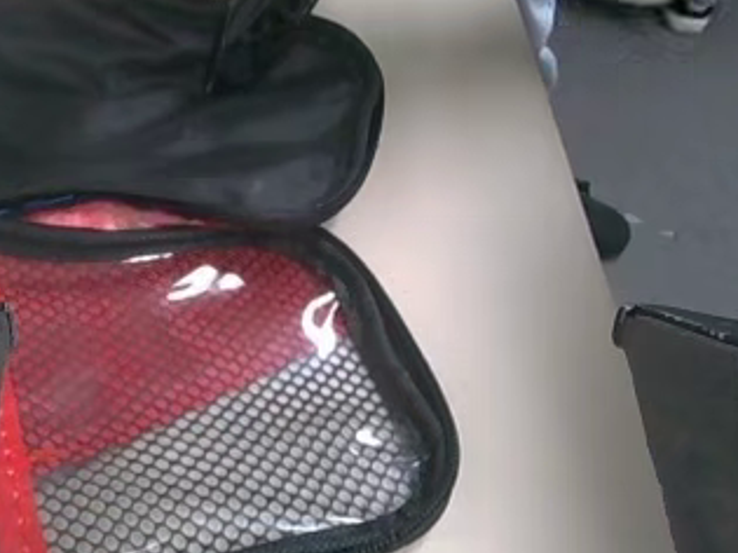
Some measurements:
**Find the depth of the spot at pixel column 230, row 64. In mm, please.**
328mm

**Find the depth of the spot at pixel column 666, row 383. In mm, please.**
99mm

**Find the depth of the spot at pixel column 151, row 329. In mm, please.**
256mm

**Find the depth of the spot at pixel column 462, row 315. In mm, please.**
283mm

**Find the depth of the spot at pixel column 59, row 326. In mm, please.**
249mm

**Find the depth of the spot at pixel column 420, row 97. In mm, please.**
357mm

